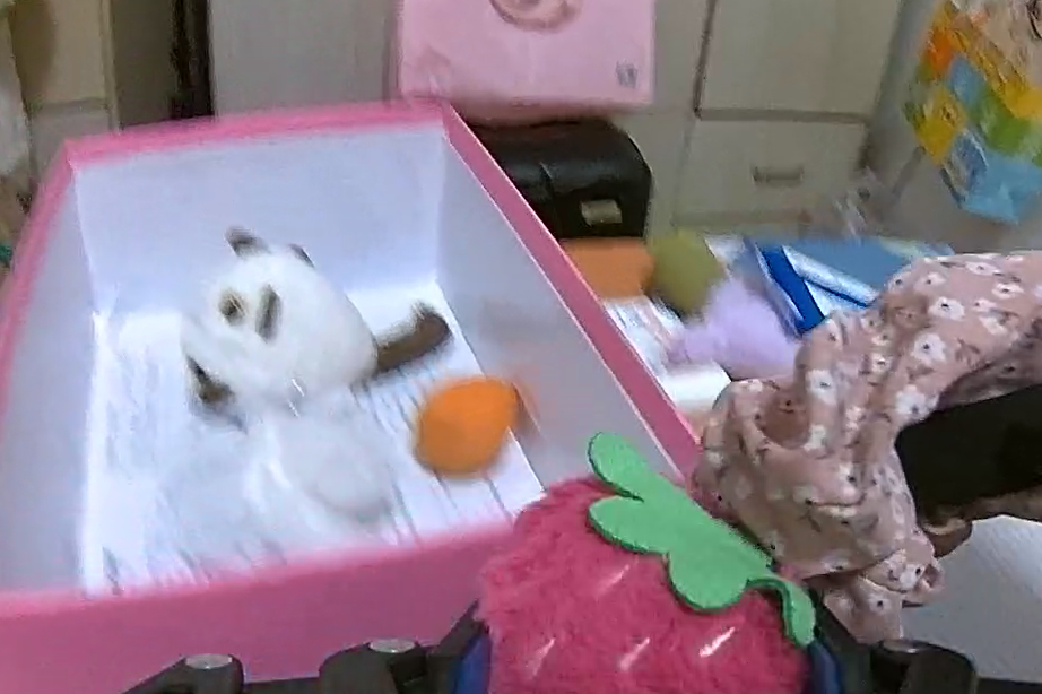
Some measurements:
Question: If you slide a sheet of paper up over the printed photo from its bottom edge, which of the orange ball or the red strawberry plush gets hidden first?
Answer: the red strawberry plush

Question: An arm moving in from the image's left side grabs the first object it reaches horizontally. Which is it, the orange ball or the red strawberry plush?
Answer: the orange ball

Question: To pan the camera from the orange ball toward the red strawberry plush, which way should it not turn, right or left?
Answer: left

